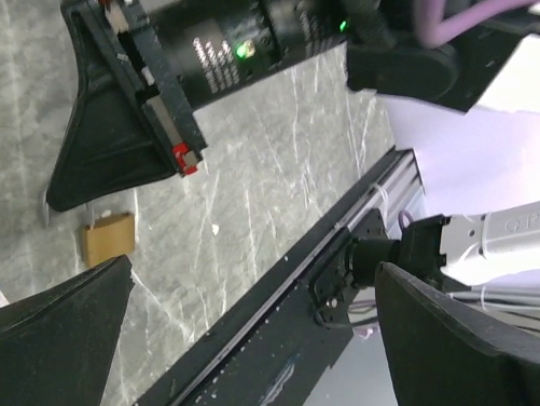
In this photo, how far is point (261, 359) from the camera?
1.362 ft

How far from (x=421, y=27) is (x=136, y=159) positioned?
6.53 inches

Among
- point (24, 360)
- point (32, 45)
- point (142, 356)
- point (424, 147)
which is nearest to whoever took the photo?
point (24, 360)

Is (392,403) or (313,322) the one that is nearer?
(313,322)

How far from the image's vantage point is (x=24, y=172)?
0.877 ft

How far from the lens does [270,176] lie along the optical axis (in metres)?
0.45

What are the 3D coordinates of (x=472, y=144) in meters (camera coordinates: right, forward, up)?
(0.334, 0.697, 0.097)

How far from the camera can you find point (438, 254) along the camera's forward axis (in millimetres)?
441

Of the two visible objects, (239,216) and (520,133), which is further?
(520,133)

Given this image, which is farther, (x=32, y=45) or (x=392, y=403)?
(x=392, y=403)

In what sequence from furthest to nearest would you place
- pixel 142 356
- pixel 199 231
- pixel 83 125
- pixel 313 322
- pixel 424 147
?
pixel 424 147 → pixel 313 322 → pixel 199 231 → pixel 142 356 → pixel 83 125

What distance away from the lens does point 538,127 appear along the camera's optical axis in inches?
24.94

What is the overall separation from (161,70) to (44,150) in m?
0.12

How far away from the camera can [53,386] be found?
0.10 meters

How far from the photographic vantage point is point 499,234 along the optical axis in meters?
0.39

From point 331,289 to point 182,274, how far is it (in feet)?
0.72

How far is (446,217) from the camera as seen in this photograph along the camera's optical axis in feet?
1.48

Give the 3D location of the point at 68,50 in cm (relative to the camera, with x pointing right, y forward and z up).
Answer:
(-14.1, 29.7, 10.7)

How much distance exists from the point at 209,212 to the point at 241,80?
17.3cm

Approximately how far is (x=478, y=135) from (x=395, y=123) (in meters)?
0.14

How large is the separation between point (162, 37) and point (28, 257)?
163 millimetres

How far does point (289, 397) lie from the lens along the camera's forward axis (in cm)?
44.1

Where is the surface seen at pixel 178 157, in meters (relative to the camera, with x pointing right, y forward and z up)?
(-0.050, 0.234, 0.025)
